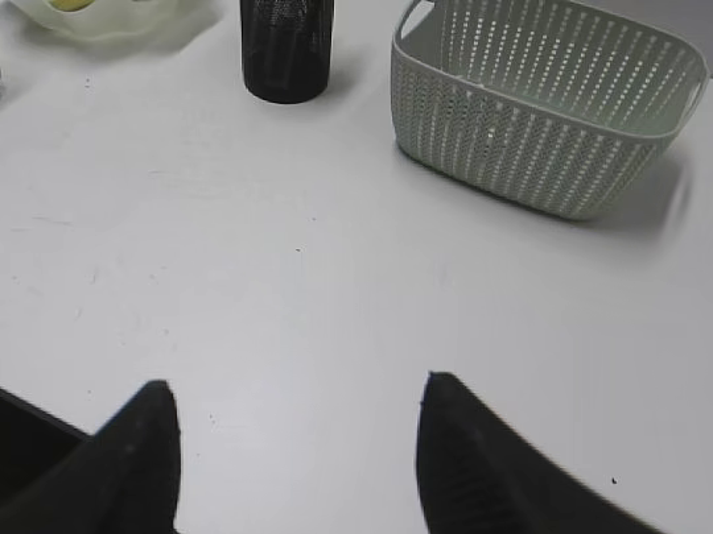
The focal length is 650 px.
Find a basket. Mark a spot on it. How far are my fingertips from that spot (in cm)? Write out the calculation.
Where the fingertips would meet: at (302, 428), depth ≈ 12.1 cm
Basket: at (610, 98), depth ≈ 52.9 cm
Forward = object depth - fingertip depth = 52.9 - 12.1 = 40.8 cm
Right of the fingertips ≈ 24.6 cm
Down from the fingertips ≈ -18.3 cm
Total distance = √(forward² + right² + down²) = √(40.8² + 24.6² + (-18.3)²) = 51.0 cm
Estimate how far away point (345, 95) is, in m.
0.572
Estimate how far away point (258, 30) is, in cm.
52.5
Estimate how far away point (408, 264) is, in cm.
45.0
